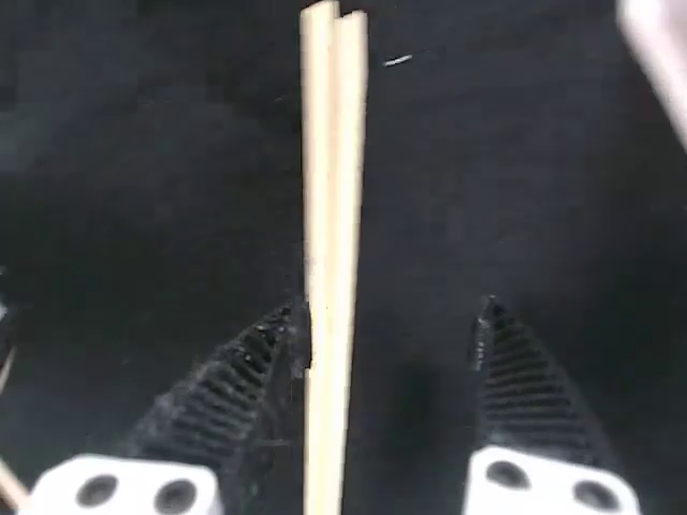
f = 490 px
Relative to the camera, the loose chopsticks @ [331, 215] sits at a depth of 15.4 centimetres.
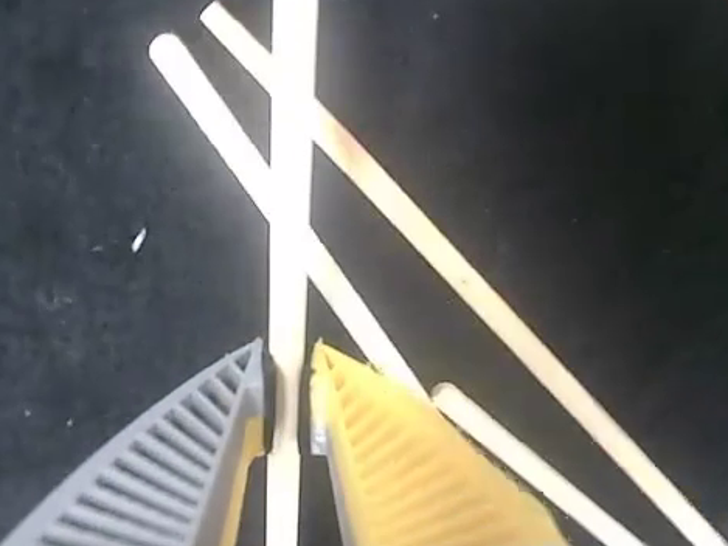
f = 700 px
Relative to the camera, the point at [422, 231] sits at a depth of 14.2 centimetres.
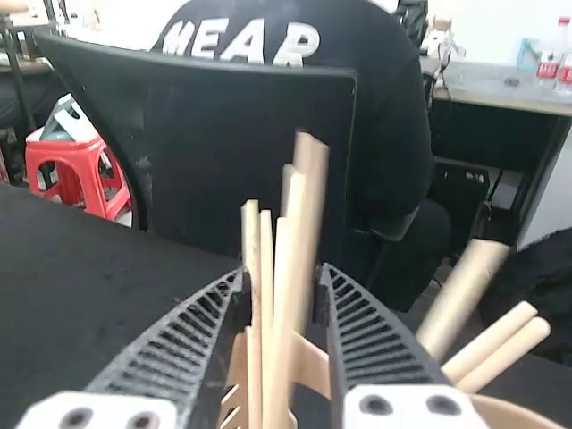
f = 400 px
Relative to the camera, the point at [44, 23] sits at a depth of 188.3 centimetres.
